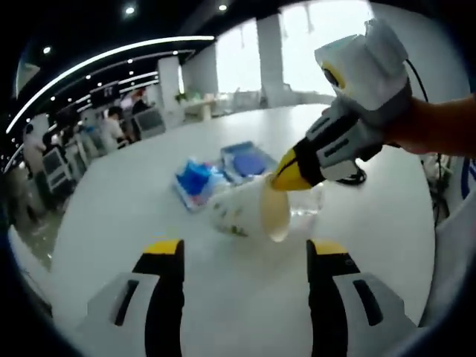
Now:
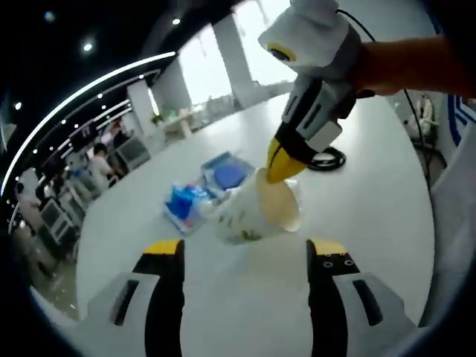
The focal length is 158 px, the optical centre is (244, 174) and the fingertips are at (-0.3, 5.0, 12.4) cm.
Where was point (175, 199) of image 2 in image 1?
[188, 174]
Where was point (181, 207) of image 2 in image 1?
[194, 183]
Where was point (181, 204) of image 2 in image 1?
[194, 180]
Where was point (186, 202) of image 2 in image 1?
[201, 179]
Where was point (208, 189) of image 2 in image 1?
[225, 172]
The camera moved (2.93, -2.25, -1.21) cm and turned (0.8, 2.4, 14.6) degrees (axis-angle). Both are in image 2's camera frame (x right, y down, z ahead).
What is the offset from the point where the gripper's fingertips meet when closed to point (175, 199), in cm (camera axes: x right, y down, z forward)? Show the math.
Match in image 1: (188, 174)
Lens distortion: small
Without the rotation = (188, 174) rotated by (-0.8, -2.4, -14.6) degrees = (183, 191)
Parallax in x = 183 - 175 = 8 px, too small to triangulate
Estimated depth ≈ 33.5 cm
Right of the camera ≈ -15.9 cm
Down from the camera ≈ 5.9 cm
Offset = (right, down, depth) - fingertips = (-15.9, 5.9, 33.5) - (-0.3, 5.0, 12.4) = (-15.6, 0.9, 21.1) cm
Between the fingers? no
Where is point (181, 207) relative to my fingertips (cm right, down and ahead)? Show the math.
Match in image 1: (194, 183)
Lens distortion: too large to triangulate
Estimated depth ≈ 31.4 cm
Right of the camera ≈ -13.4 cm
Down from the camera ≈ 7.2 cm
Offset = (right, down, depth) - fingertips = (-13.4, 7.2, 31.4) - (-0.3, 5.0, 12.4) = (-13.1, 2.2, 19.0) cm
Between the fingers? no
